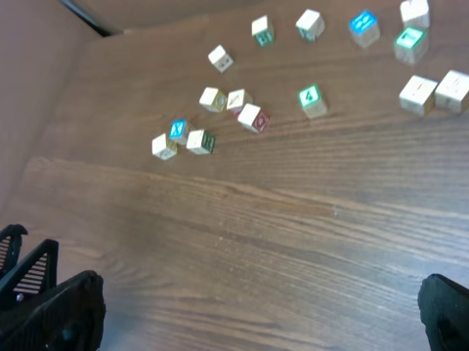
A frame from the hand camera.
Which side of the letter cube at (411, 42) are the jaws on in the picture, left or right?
Left
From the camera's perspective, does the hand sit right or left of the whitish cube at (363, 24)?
Left
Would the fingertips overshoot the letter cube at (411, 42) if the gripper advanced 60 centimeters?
Yep
